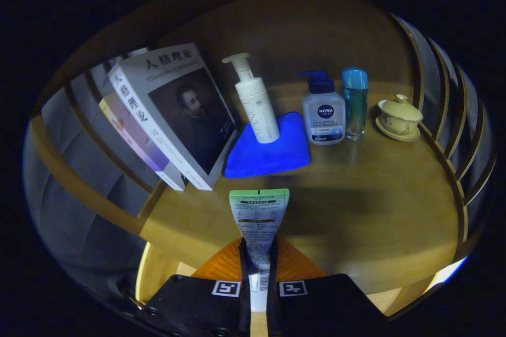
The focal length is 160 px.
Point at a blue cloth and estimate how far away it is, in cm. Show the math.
Location: (256, 159)
Edge pixels: (229, 154), (306, 137)
Span in the image = √((306 − 229)² + (154 − 137)²) = 79 px
Physical span ≈ 12.8 cm
Depth = focal length × physical span / span in the image = 160 × 12.8 / 79 = 25.9 cm
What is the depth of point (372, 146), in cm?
21.8
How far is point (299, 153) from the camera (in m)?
0.224
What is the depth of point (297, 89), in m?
0.266
